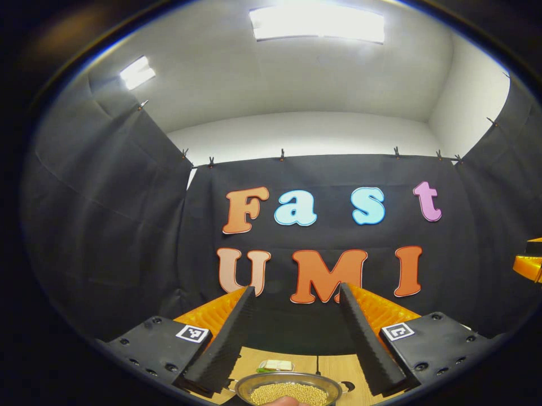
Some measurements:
3D distance between the surface at x=344, y=181 and the surface at x=231, y=222: 70 cm
the surface at x=279, y=174/the surface at x=353, y=124 closer to camera: the surface at x=279, y=174
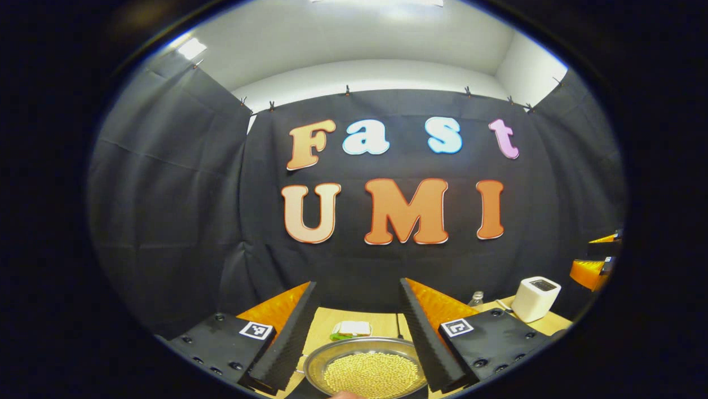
3D distance between the surface at x=348, y=118 and the sandwich near x=351, y=329: 110 cm
the surface at x=438, y=274/the sandwich near x=351, y=329 closer to camera: the sandwich near x=351, y=329
